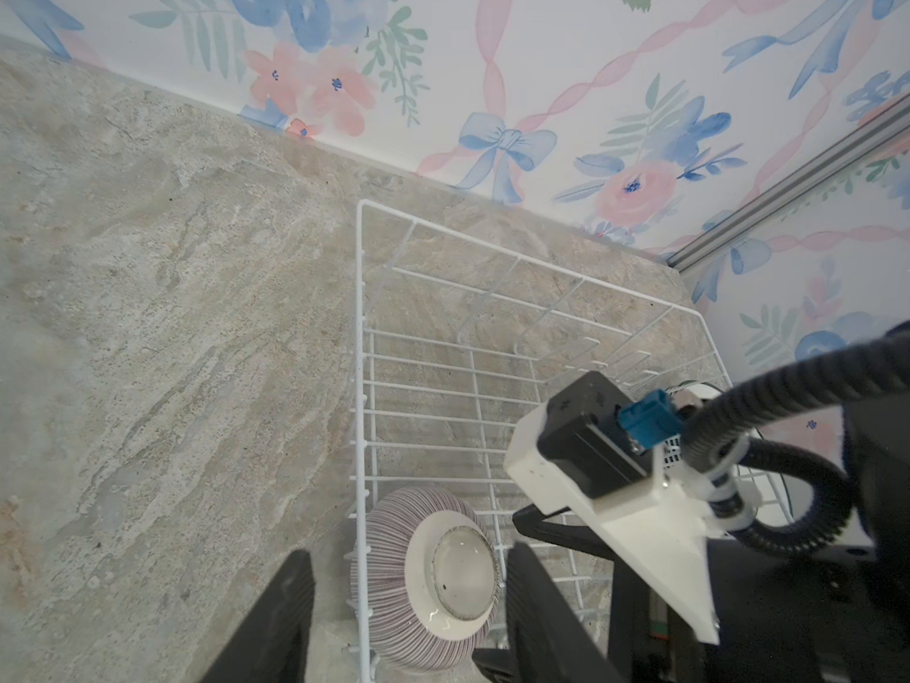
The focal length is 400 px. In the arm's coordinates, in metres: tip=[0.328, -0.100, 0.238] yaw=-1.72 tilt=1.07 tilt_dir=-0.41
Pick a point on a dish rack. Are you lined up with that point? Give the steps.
Dish rack: at (481, 326)
Where the gripper would land if lowered vertically: (256, 594)
Error right in the image ≈ 0.213 m
Error up in the image ≈ 0.254 m
Image right, in the arm's axes = (cos(yaw), sin(yaw)) = (cos(-1.72), sin(-1.72)) = (-0.149, -0.989)
Image up, in the arm's axes = (-sin(yaw), cos(yaw)) = (0.989, -0.149)
Move = error right × image right + error up × image up = 0.213 × (-0.149, -0.989) + 0.254 × (0.989, -0.149) = (0.219, -0.249) m
Target = tip + move = (0.328, -0.100) + (0.219, -0.249) = (0.547, -0.349) m
Length of the move = √(0.219² + (-0.249)²) = 0.332 m
Lined up (within 0.02 m)? 0.332 ≥ 0.02, so no
